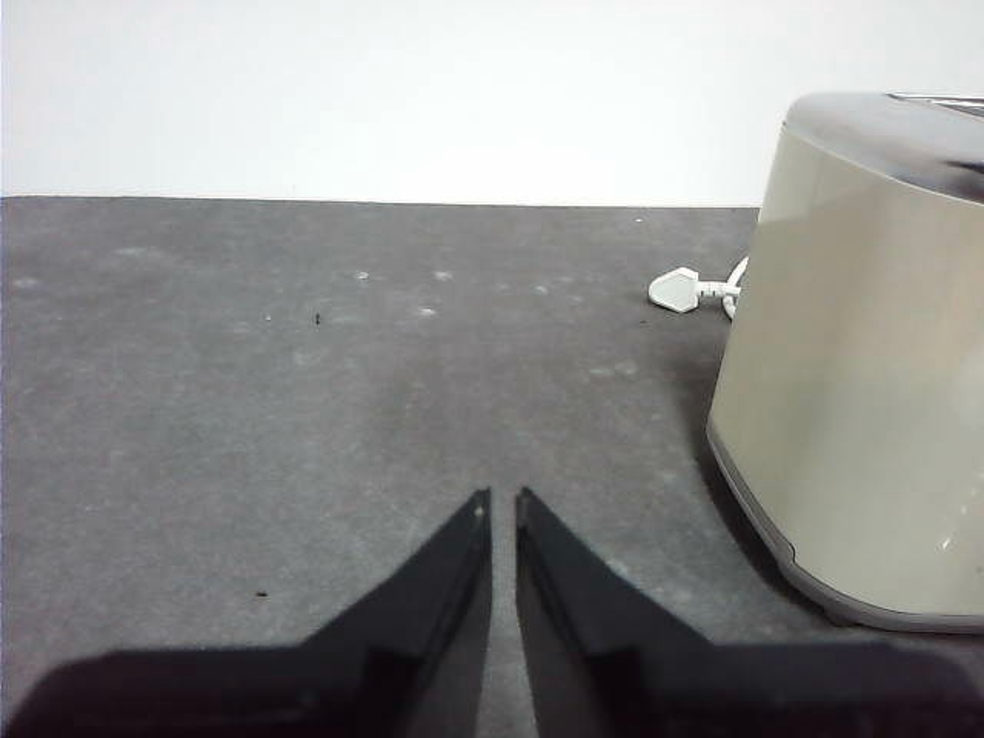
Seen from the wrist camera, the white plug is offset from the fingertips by 13 centimeters right.
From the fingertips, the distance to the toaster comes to 17 centimeters.
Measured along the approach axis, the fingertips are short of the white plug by 42 centimeters.
